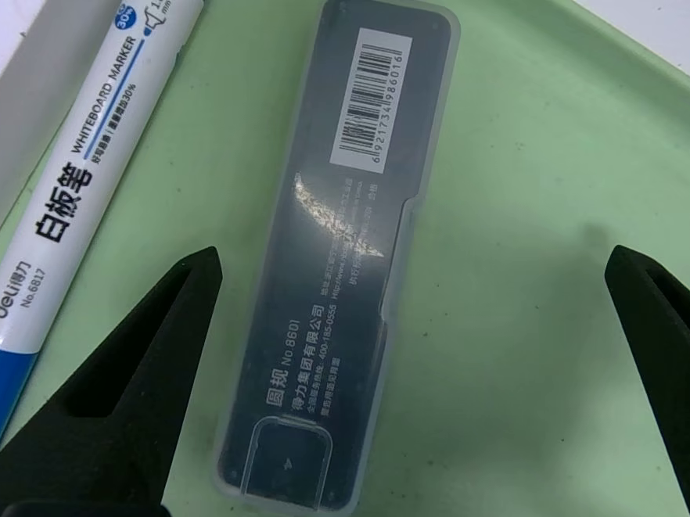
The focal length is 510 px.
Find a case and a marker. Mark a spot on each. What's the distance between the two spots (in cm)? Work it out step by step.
Case: at (332, 266), depth ≈ 12.3 cm
Marker: at (51, 235), depth ≈ 12.1 cm
Difference in the image plane ≈ 6.8 cm
Depth difference = 12.3 − 12.1 = 0.2 cm
Straight-line distance = √(difference in the image plane² + depth difference²) = √(6.8² + 0.2²) = 6.8 cm
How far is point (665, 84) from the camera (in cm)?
13.9
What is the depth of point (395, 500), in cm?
13.1
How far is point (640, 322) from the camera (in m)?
0.110
